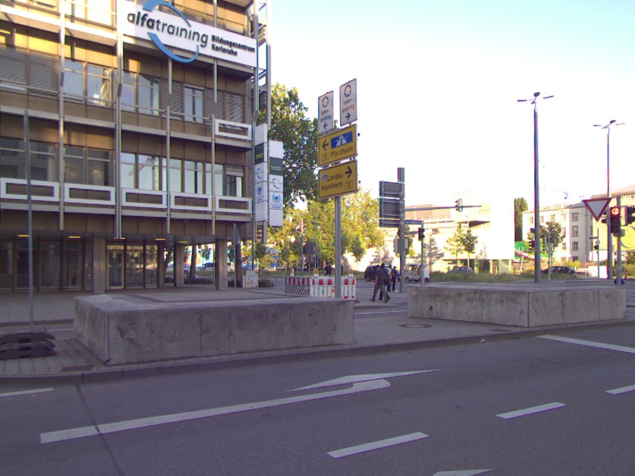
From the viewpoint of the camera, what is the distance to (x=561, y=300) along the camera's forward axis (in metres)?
11.4

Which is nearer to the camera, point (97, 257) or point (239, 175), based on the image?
point (97, 257)

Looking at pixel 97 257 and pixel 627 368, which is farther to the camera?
pixel 97 257

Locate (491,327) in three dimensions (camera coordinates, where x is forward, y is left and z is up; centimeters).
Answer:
(971, -339, -170)

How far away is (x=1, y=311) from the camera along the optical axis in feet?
50.3

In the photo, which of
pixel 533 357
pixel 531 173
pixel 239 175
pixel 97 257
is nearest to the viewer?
pixel 533 357

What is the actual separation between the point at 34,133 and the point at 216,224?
9.89 metres

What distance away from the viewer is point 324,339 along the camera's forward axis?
7.87m

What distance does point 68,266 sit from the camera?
32017 millimetres

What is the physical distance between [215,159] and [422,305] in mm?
17906

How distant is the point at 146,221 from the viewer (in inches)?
985

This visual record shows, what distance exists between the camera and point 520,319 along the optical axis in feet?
35.1

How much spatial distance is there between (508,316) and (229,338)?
674cm

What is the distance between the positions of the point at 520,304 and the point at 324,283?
10548 millimetres

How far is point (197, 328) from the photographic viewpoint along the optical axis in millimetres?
6677

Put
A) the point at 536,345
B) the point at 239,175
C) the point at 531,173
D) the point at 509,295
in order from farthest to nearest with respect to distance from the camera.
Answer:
the point at 531,173 → the point at 239,175 → the point at 509,295 → the point at 536,345

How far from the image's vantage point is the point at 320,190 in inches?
464

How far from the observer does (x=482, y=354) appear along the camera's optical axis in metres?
7.77

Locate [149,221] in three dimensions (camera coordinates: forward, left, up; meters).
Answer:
(25.10, 8.77, 0.84)

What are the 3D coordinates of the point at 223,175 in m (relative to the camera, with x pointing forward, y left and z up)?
(28.00, 5.44, 3.41)

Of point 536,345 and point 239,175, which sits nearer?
point 536,345

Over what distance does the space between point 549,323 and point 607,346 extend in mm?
2047

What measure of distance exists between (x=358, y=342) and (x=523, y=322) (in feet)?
15.1
